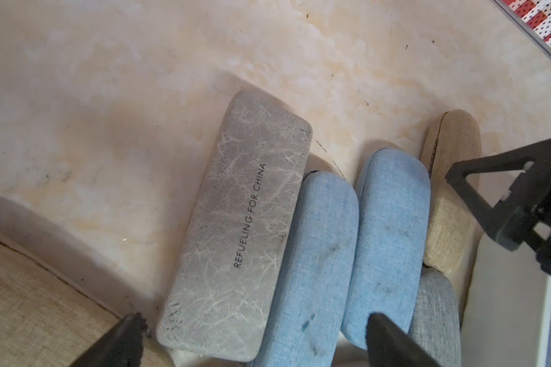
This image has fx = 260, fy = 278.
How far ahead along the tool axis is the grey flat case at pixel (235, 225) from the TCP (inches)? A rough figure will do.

3 in

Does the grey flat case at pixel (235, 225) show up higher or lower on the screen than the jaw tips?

higher

